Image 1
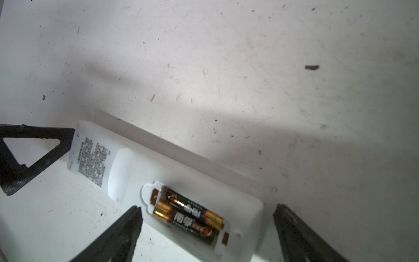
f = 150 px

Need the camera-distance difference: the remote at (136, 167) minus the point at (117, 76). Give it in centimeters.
-4 centimeters
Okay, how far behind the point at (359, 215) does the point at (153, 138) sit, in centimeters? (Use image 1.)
5 centimeters
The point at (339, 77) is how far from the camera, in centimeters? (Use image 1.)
9 centimeters
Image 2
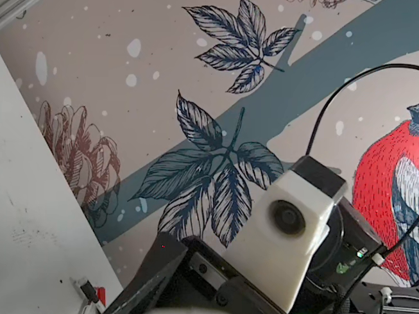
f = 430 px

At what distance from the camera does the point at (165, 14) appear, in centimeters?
85 centimeters
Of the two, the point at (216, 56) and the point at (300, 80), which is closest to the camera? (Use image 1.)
The point at (300, 80)
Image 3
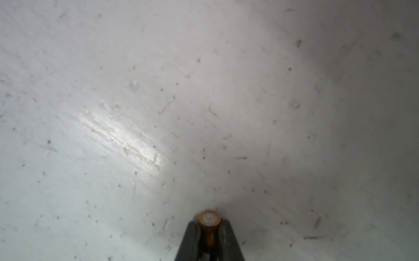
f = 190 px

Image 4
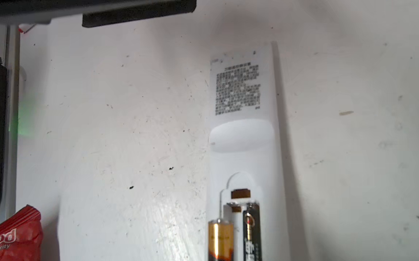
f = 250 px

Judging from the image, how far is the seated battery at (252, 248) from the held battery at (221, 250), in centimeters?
4 centimeters
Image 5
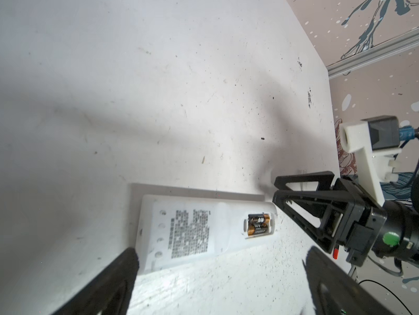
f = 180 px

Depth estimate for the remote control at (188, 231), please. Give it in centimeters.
15 centimeters
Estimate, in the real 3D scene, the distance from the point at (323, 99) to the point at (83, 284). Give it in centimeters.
72 centimeters
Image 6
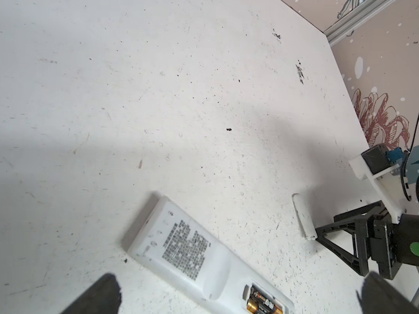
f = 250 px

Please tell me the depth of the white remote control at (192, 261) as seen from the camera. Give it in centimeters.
22 centimeters
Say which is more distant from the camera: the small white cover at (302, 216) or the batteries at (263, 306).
The small white cover
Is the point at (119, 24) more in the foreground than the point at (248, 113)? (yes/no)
Yes
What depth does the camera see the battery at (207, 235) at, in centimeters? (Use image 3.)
9 centimeters
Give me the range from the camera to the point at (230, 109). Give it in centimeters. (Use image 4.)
17 centimeters
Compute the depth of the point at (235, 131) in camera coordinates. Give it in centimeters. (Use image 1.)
11 centimeters
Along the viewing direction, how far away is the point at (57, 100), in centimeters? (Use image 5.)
11 centimeters
